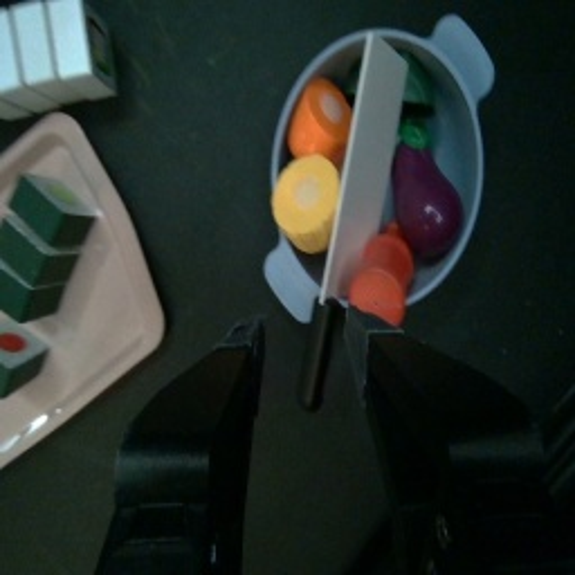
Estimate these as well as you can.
<question>quick check: the point at (178, 198) or the blue bowl @ (461, 135) closer to cam?</question>
<answer>The blue bowl @ (461, 135).</answer>
